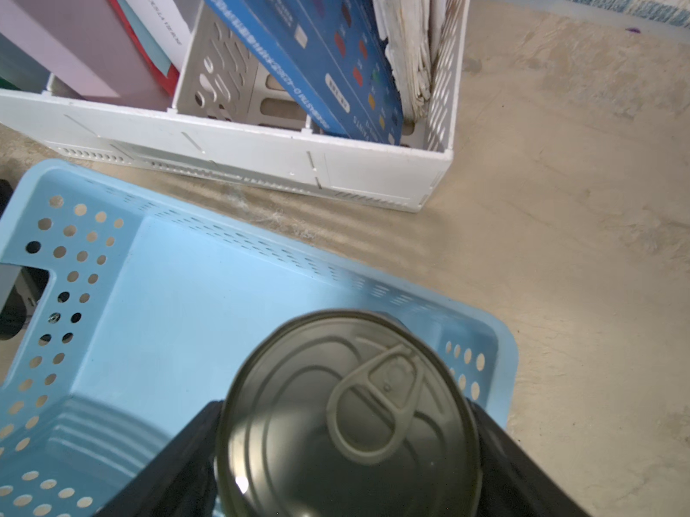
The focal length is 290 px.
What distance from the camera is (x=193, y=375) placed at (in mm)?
235

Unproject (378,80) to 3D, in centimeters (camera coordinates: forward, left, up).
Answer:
(19.6, -2.3, 11.2)

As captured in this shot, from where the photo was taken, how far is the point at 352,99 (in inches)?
6.72

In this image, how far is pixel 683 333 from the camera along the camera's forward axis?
0.229m

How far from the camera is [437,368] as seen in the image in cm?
7.6

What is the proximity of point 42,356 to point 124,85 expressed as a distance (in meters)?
0.183

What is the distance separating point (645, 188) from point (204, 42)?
35.8cm

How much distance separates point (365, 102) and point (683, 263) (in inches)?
11.14

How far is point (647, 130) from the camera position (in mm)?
253

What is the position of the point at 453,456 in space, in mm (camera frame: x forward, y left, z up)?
(70, -26, -44)

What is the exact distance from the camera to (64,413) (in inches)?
8.99

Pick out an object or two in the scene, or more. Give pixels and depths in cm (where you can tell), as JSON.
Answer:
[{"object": "dark pull-tab can", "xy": [350, 415]}, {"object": "light blue basket", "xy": [186, 285], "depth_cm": 24.5}]

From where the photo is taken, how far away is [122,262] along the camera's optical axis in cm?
24.5

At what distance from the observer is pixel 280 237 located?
0.164m

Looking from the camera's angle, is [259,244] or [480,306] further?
[480,306]

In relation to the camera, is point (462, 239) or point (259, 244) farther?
point (462, 239)

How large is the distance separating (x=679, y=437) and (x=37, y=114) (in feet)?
1.664

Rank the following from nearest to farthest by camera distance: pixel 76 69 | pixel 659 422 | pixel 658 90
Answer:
pixel 76 69, pixel 659 422, pixel 658 90
